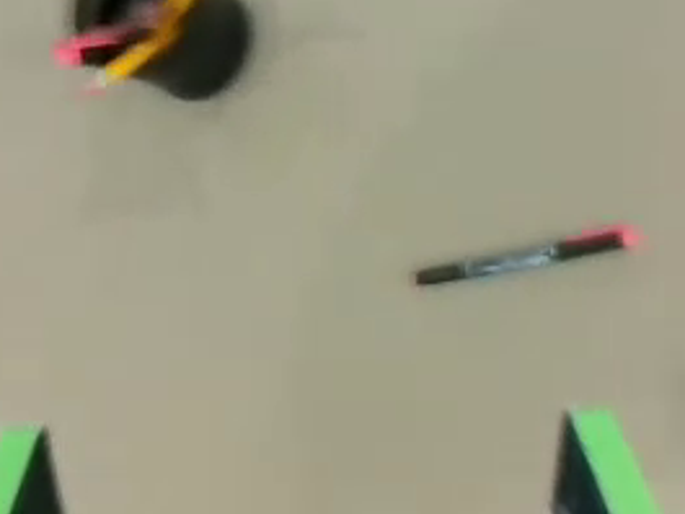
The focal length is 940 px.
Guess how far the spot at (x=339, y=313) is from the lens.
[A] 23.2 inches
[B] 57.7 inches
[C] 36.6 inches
A
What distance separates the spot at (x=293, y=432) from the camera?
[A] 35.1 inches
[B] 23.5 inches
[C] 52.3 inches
B
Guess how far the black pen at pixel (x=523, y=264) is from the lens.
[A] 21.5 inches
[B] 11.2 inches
A
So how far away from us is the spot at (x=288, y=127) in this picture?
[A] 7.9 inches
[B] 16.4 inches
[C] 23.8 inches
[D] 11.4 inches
C
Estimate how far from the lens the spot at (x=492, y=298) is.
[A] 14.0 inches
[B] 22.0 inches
B
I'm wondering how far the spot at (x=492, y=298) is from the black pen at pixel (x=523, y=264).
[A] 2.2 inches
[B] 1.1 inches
B
